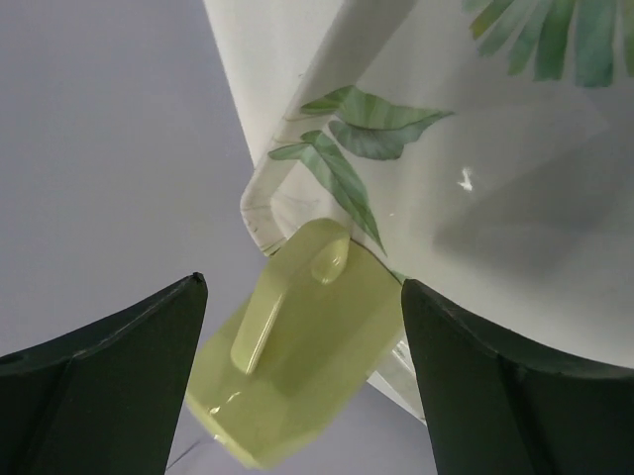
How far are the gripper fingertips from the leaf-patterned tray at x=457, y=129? 7.7 centimeters
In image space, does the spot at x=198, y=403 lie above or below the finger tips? below
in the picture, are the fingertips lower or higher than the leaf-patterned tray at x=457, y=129 lower
